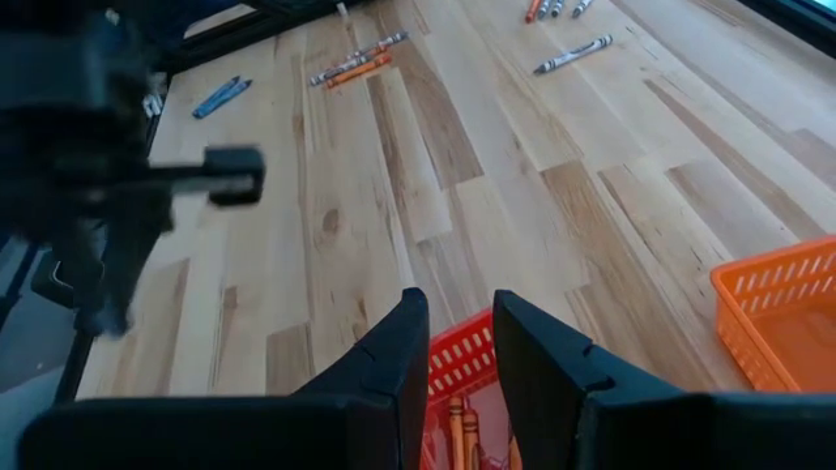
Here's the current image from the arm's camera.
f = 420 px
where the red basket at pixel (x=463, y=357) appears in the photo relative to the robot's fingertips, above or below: Below.
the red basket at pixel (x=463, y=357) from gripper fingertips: 16.5 centimetres.
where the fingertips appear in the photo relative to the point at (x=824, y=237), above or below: Below.
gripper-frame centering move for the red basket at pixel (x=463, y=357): Right by 1.2 centimetres, down by 10.8 centimetres.
